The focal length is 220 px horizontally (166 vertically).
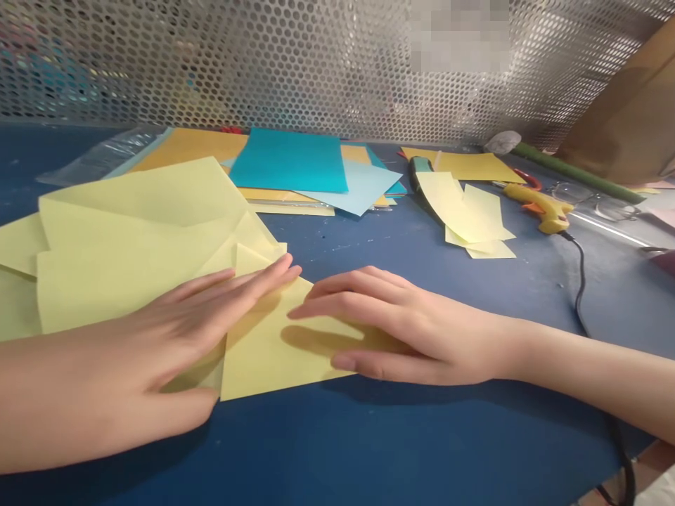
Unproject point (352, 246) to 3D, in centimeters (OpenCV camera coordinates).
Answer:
(1.6, -0.9, 22.7)

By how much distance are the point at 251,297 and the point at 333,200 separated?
0.184m

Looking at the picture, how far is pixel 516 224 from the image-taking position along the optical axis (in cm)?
29.8

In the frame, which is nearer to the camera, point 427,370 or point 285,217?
point 427,370

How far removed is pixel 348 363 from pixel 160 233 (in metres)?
0.209

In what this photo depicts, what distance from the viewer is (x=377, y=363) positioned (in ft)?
0.401

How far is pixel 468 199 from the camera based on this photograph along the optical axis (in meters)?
0.318

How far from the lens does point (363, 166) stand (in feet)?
1.103

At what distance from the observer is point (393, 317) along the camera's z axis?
0.125m

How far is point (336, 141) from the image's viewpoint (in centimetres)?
38.7

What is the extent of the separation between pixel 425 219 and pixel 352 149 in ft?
0.752

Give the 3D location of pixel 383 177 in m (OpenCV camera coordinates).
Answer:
(0.067, -0.145, 0.318)

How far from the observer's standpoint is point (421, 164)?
0.353 metres

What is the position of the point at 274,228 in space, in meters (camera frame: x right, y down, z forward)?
(-0.065, -0.034, 0.233)

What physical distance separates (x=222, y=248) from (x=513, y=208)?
401mm

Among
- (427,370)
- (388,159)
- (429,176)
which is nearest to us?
(427,370)

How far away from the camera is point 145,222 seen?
0.673 ft

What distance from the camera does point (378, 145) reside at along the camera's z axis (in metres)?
0.426

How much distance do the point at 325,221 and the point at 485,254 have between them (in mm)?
188

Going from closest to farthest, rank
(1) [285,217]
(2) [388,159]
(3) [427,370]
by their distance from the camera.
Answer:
(3) [427,370] → (1) [285,217] → (2) [388,159]

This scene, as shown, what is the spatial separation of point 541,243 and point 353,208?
0.254m

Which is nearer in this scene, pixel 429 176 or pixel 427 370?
pixel 427 370
